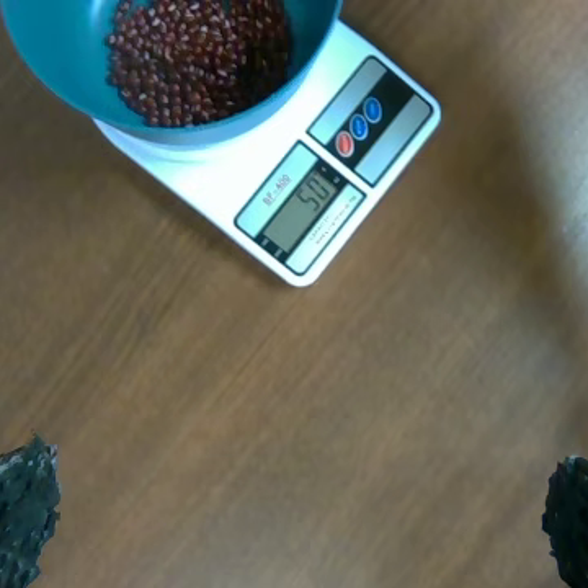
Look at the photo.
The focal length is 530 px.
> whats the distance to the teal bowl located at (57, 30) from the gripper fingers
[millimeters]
290 millimeters
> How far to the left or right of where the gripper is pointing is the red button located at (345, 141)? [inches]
0.9 inches to the right
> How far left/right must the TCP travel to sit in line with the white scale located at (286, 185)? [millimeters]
15 millimeters to the left
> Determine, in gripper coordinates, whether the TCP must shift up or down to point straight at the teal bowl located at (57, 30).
up
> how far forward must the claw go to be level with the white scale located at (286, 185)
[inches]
10.1 inches
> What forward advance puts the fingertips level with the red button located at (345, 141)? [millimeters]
273 millimeters
